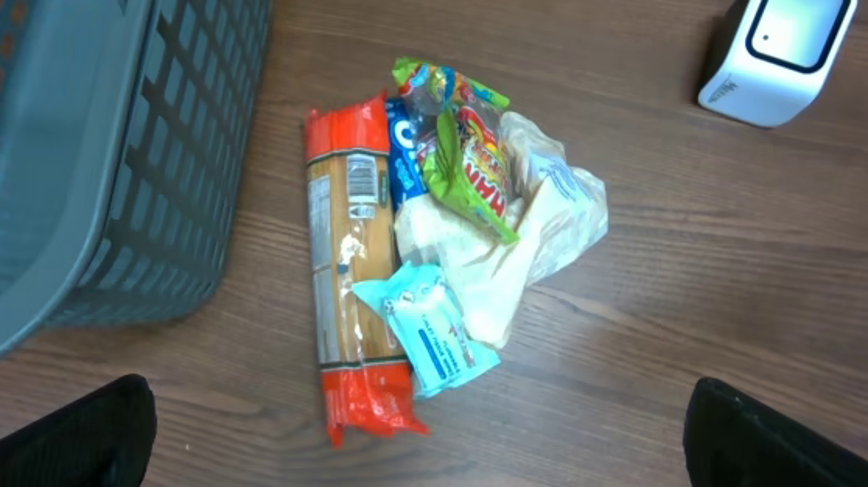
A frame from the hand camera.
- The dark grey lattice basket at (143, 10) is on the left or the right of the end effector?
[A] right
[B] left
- B
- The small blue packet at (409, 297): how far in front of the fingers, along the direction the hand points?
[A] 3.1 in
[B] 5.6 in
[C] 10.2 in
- C
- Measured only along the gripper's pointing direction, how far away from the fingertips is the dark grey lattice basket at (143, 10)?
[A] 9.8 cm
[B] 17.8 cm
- B
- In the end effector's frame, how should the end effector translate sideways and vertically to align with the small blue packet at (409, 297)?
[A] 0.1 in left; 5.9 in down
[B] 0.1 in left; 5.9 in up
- A
